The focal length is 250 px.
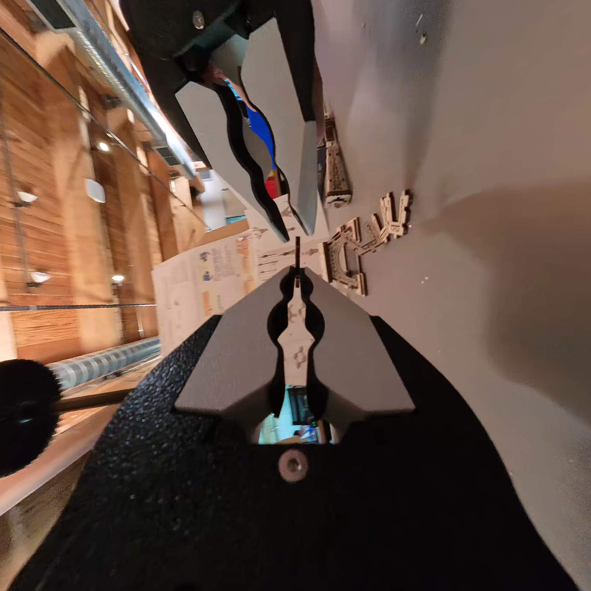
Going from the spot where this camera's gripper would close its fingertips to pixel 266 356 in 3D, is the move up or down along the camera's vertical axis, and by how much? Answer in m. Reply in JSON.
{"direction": "down", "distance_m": 0.034}

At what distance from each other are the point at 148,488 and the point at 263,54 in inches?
6.49

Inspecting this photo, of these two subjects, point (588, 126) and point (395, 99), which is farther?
point (395, 99)

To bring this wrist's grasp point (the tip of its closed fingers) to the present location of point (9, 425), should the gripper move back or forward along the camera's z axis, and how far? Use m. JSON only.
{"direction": "forward", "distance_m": 0.727}

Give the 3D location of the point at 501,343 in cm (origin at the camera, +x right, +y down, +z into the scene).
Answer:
(8.6, 2.0, 10.4)

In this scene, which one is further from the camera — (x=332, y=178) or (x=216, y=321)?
(x=332, y=178)

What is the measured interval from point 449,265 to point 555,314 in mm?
53

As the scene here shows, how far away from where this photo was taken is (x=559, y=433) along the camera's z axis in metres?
0.086

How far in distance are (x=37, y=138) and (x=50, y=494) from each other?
12.846ft

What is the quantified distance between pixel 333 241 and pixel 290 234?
0.191 meters

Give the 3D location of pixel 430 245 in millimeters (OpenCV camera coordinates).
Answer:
(77, -29, 142)

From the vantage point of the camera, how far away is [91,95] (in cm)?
395.5

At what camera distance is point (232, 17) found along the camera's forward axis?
0.112 metres

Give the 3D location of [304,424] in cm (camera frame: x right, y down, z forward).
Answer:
(9.6, 131.4, 253.0)

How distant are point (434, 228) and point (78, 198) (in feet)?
14.087

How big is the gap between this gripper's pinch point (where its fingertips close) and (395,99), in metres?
0.123

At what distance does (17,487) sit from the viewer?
1.358m

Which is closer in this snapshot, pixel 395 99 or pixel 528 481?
pixel 528 481

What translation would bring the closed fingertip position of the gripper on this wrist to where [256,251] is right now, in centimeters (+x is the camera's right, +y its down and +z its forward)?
(-8.4, -8.0, 37.6)

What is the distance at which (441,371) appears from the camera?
0.152 meters

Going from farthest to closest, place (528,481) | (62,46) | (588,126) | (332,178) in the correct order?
(62,46) → (332,178) → (528,481) → (588,126)

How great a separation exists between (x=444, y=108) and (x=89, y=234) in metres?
4.111

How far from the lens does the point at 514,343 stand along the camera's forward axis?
9.8cm

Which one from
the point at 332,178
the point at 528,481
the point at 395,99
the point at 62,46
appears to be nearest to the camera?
the point at 528,481

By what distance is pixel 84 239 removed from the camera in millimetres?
3140

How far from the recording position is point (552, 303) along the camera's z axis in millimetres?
81

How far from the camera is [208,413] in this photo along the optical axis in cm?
6.4
